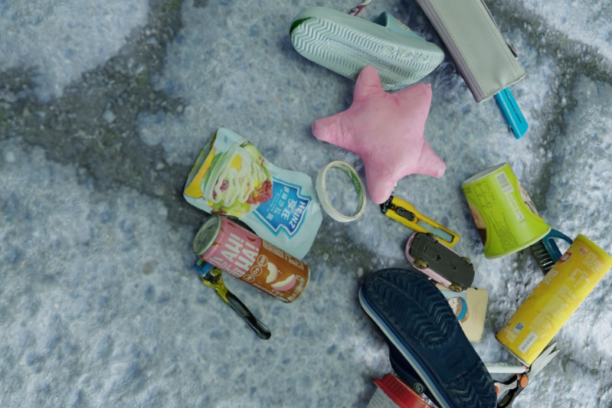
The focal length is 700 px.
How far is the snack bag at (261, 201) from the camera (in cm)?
91.5
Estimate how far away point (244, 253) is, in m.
0.855
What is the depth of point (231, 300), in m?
0.879
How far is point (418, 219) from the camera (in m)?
1.046
